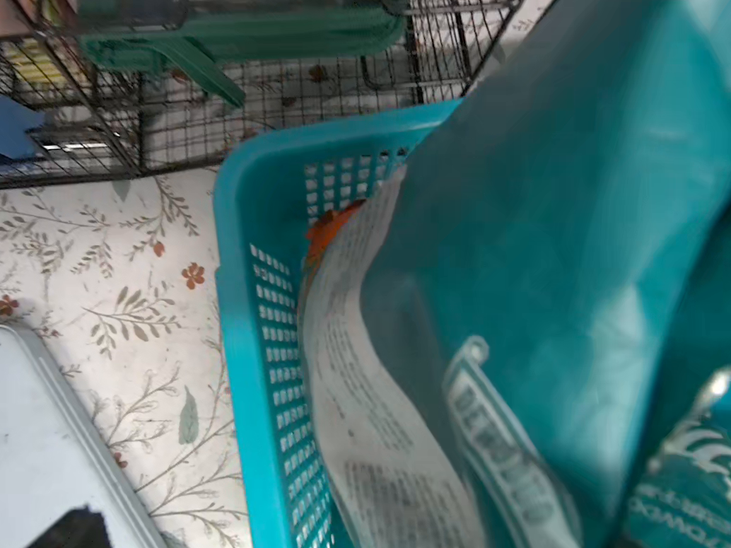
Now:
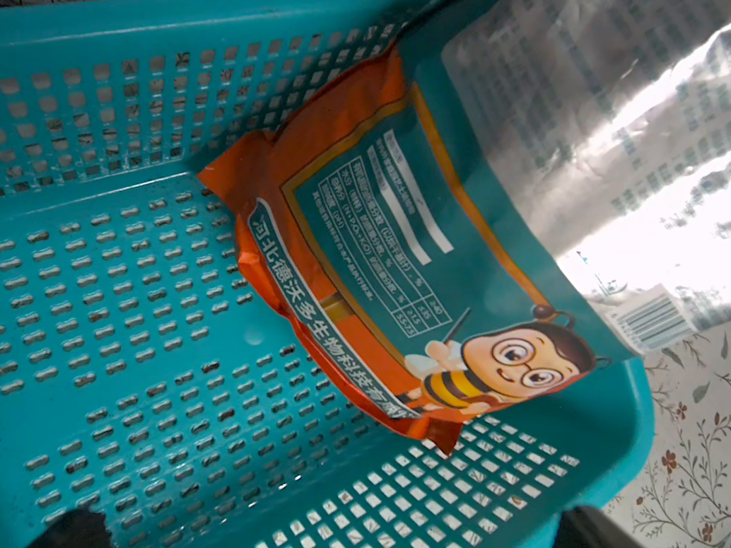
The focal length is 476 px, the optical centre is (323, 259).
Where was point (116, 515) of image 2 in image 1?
hidden
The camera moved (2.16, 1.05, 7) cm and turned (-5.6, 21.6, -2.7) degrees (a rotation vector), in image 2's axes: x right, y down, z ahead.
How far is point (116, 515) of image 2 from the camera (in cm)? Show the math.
In image 1: hidden, so can't triangulate
Estimated depth ≈ 24.0 cm
